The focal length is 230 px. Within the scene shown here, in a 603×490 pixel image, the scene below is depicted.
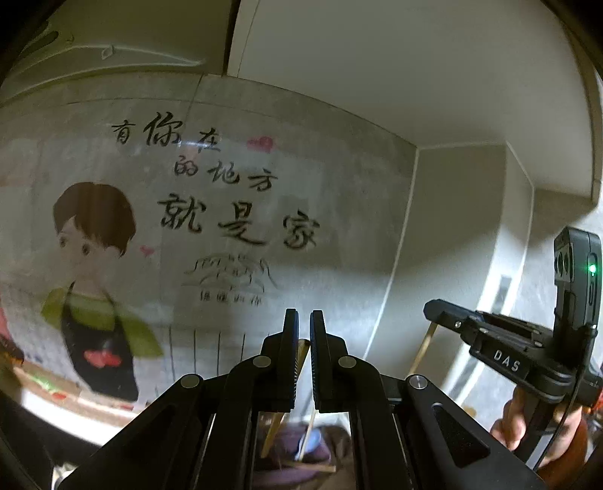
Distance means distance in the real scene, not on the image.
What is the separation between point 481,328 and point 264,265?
28.1 centimetres

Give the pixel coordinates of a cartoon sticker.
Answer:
[94,287]

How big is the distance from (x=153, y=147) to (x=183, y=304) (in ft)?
0.74

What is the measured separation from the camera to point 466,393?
1.127 feet

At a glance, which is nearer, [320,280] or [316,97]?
[316,97]

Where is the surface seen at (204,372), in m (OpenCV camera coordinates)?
(-0.171, 0.205, 0.340)

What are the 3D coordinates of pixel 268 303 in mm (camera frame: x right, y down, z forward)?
(-53, 76, 350)

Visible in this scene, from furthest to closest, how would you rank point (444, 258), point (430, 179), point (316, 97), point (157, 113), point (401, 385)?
point (430, 179) → point (444, 258) → point (316, 97) → point (157, 113) → point (401, 385)

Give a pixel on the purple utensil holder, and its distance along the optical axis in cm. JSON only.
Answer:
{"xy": [290, 449], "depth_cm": 34.1}

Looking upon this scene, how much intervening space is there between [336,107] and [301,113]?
6.1cm

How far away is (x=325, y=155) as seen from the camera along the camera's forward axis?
32.4 cm

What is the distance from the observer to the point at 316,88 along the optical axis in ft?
0.86

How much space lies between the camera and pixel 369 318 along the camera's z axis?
1.425 feet

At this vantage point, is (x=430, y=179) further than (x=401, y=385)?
Yes

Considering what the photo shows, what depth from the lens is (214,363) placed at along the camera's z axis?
0.34 meters

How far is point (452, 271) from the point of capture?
303 millimetres

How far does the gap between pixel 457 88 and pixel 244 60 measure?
257 mm

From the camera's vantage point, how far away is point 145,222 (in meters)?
0.26

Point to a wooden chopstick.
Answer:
(277, 426)

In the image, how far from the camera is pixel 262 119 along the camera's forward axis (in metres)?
0.28
